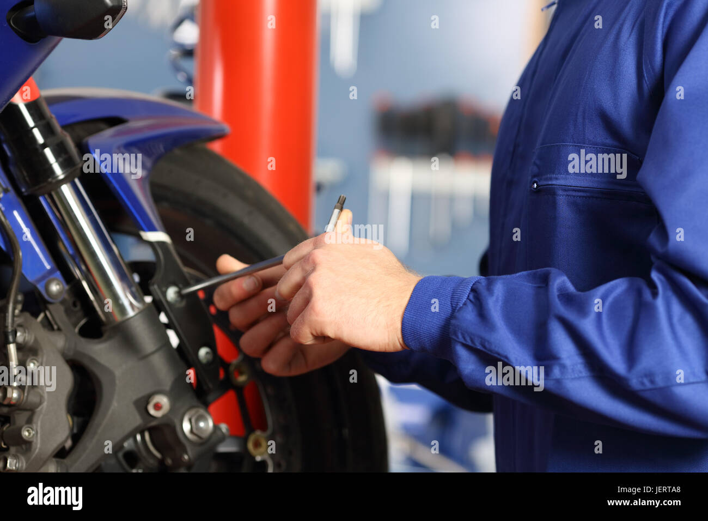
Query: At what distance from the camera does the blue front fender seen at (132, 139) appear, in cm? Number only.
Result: 109.7
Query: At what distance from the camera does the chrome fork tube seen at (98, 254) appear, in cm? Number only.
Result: 101.5
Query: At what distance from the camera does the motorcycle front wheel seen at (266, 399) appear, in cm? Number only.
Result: 118.6
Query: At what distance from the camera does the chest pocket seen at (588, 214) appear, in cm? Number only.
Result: 98.8
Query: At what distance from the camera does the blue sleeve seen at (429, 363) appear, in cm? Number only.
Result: 114.1
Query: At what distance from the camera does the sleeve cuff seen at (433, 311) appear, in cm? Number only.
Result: 92.4
